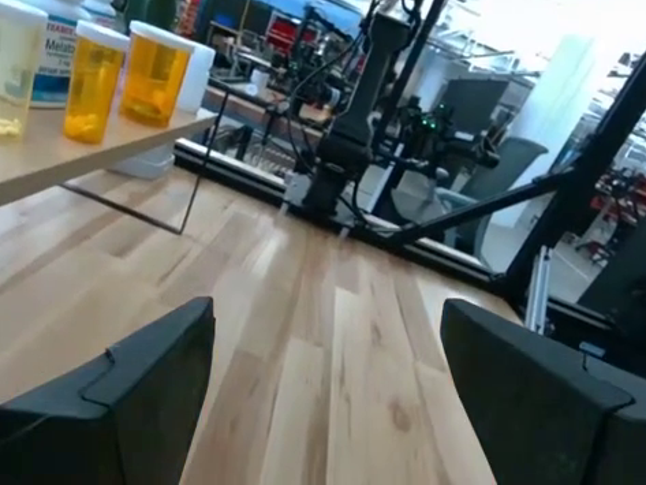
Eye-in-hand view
- What is the depth value of the orange bottles?
1) 27 in
2) 46 in
3) 16 in
4) 9 in
- 4) 9 in
